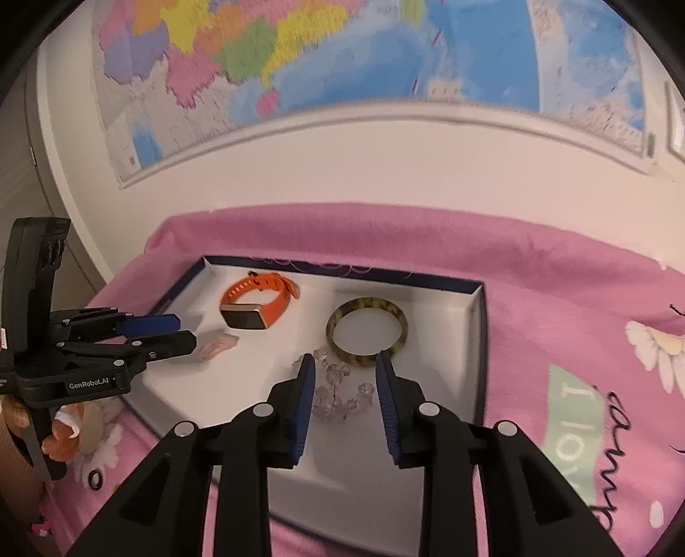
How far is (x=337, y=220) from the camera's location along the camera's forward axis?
283 millimetres

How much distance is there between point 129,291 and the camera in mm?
322

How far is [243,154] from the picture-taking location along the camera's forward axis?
0.942 ft

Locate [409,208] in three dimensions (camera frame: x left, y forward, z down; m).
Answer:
(-0.068, 0.256, -0.091)

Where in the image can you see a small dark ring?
[95,477]

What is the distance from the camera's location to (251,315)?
0.208 metres

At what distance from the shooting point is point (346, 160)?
25.2 centimetres

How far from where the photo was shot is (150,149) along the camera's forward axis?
32.6 cm

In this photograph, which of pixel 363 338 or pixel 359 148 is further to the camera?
pixel 359 148

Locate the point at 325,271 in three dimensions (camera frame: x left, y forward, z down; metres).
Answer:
(0.016, 0.229, -0.022)

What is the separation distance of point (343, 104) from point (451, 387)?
0.264m

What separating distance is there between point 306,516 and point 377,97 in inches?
12.85

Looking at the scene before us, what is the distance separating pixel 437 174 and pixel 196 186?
362mm

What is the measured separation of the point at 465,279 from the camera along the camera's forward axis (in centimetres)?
18.3

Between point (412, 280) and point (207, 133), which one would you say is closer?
point (412, 280)

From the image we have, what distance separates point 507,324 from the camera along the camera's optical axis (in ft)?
0.579

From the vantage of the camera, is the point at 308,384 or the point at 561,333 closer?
the point at 308,384

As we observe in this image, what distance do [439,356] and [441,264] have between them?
11.7 centimetres
